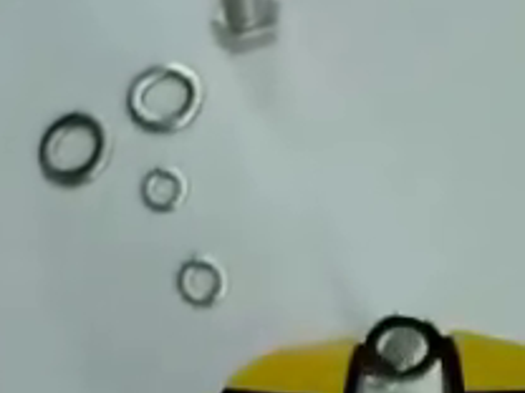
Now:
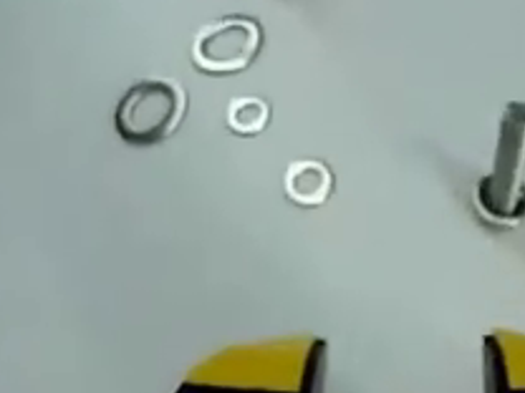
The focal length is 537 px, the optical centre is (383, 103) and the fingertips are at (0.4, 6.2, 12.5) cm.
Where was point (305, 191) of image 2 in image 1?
[197, 288]
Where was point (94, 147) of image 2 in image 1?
[17, 172]
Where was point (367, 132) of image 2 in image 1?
[278, 242]
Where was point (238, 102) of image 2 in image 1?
[159, 168]
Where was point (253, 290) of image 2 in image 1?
[133, 385]
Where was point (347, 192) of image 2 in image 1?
[235, 302]
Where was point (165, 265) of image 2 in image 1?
[59, 321]
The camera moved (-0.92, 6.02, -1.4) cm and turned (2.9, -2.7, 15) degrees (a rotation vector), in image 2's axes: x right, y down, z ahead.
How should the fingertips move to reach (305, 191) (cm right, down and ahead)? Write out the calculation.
Match in image 1: (197, 288)
Lens distortion: too large to triangulate
Depth ~ 19.5 cm
Right of the camera = (x - centre x) * depth / focal length = (305 - 383) * 19.5 / 537 = -2.8 cm
Down from the camera = (y - centre y) * depth / focal length = (191 - 103) * 19.5 / 537 = 3.2 cm
From the fingertips = (right, down, depth) - fingertips = (-2.8, 3.2, 19.5) - (0.4, 6.2, 12.5) = (-3.2, -3.0, 7.0) cm
Between the fingers? no
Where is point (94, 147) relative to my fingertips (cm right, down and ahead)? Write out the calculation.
Match in image 1: (17, 172)
Lens distortion: too large to triangulate
Depth ~ 21.6 cm
Right of the camera ~ -13.0 cm
Down from the camera ~ 2.0 cm
From the fingertips = (right, down, depth) - fingertips = (-13.0, 2.0, 21.6) - (0.4, 6.2, 12.5) = (-13.4, -4.2, 9.1) cm
Between the fingers? no
